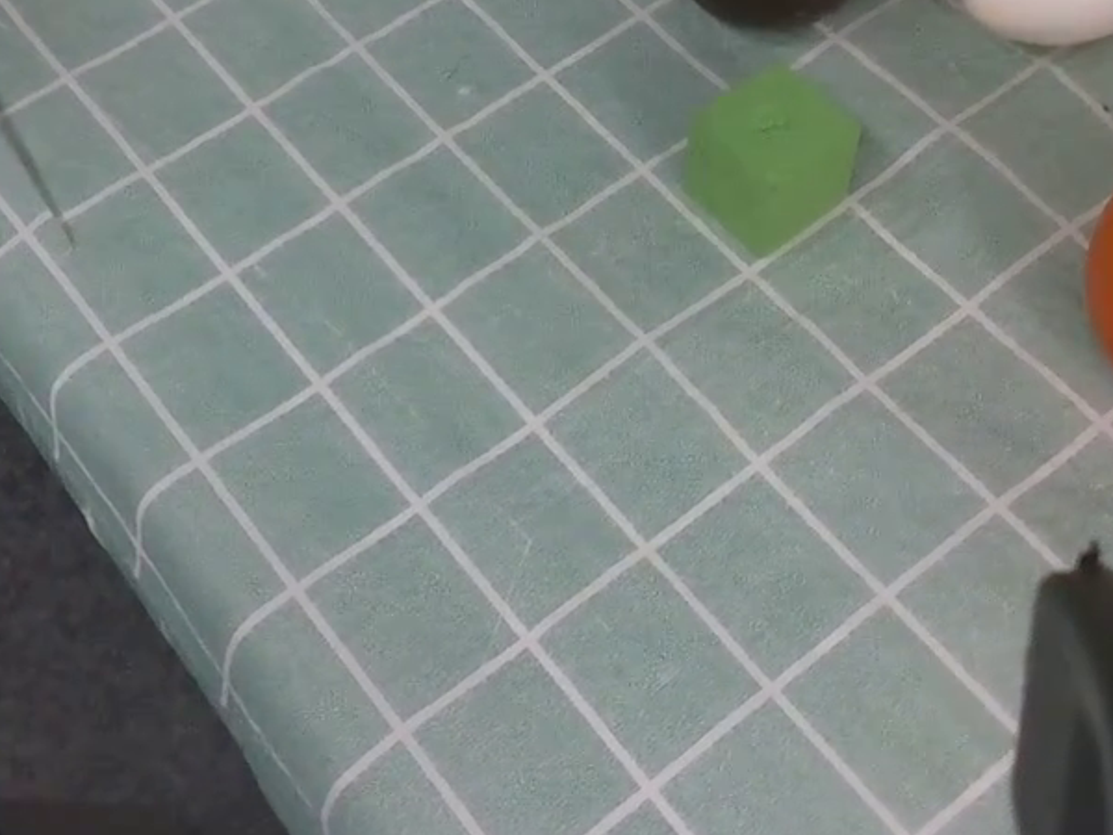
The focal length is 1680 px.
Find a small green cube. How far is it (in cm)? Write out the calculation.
Position in the image: (768, 164)
Endpoints: (712, 218), (828, 95)
Apparent span = √((828 - 712)² + (218 - 95)²) = 169 px
Real span ≈ 4.8 cm
Depth = focal length · real span / apparent span = 1680 · 4.8 / 169 = 47.7 cm
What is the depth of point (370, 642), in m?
0.43
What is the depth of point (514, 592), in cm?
43.8
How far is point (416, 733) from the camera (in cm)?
41.9
